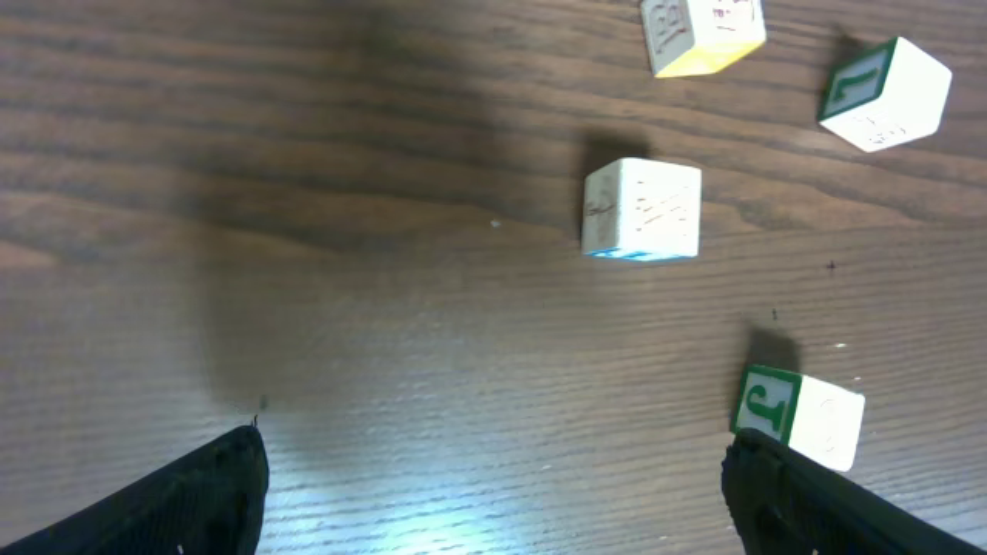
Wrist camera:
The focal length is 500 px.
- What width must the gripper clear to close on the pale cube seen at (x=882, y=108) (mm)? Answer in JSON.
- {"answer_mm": 45}
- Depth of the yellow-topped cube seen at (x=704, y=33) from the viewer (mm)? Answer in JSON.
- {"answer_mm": 173}
